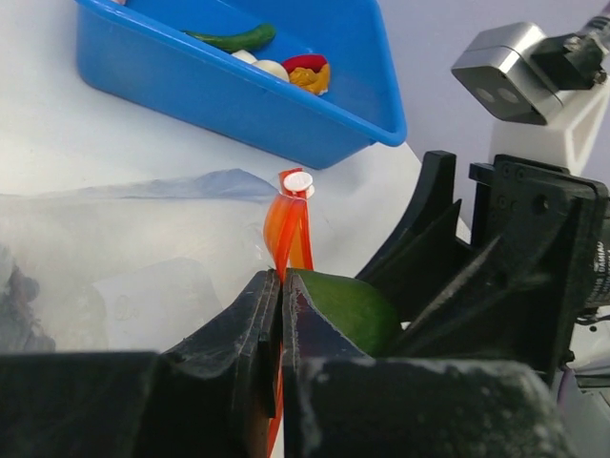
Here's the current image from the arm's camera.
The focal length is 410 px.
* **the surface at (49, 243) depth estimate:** 33.6 cm.
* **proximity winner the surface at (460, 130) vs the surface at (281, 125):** The surface at (281, 125).
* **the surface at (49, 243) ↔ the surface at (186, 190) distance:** 13.8 cm.
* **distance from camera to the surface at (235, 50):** 56.1 cm.
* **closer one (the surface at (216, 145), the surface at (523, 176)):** The surface at (523, 176).
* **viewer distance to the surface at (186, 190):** 42.8 cm.
